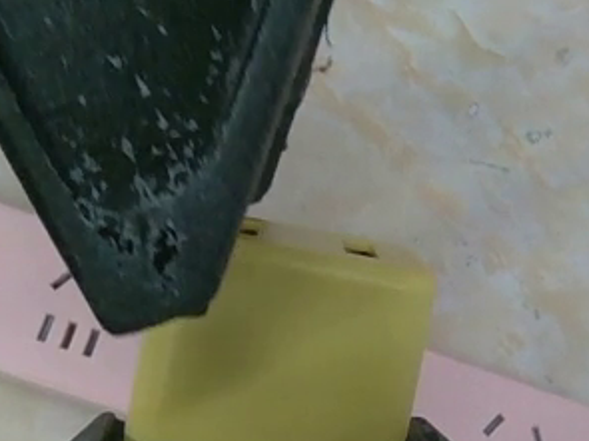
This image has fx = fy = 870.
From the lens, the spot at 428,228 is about 11.5 in away.
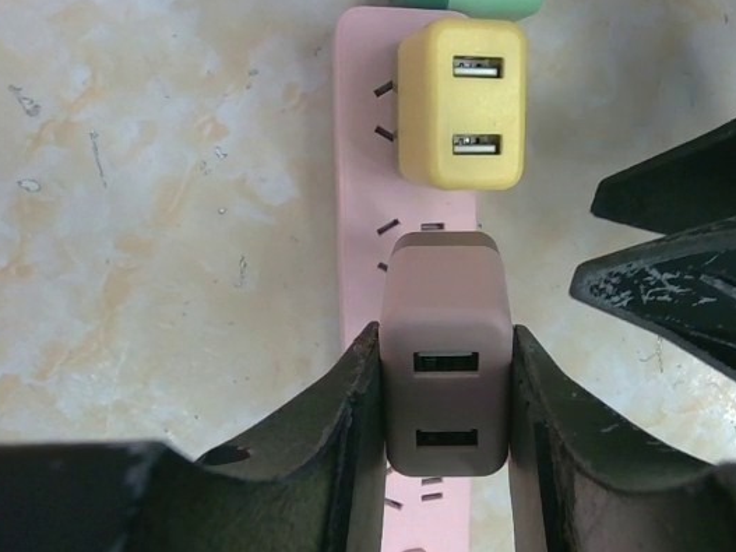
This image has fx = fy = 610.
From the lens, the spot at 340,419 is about 3.5 in away.
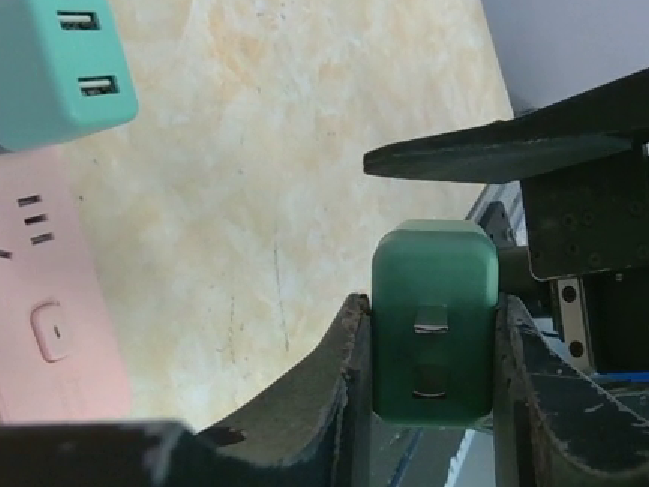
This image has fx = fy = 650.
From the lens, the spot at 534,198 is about 8.8 in away.
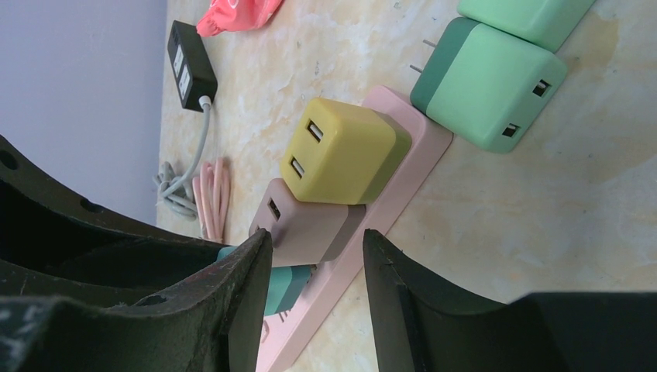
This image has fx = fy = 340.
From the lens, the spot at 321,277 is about 7.7 in away.
